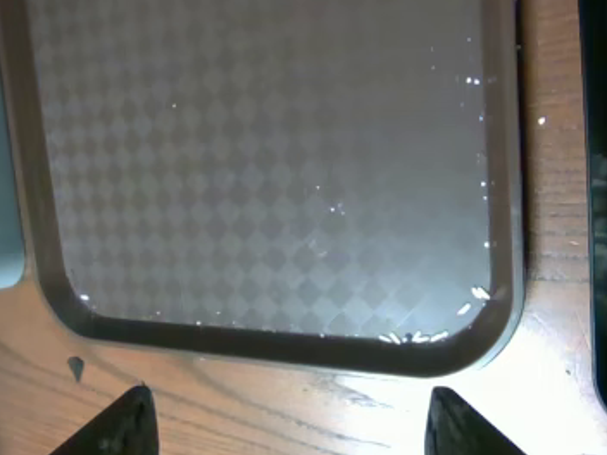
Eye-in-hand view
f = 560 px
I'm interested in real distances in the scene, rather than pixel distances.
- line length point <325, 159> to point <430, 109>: 2.2 inches
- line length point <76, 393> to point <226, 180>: 8.2 inches
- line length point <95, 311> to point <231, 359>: 4.4 inches
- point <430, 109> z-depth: 9.7 inches
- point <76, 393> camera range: 15.4 inches
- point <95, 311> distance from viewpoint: 14.3 inches
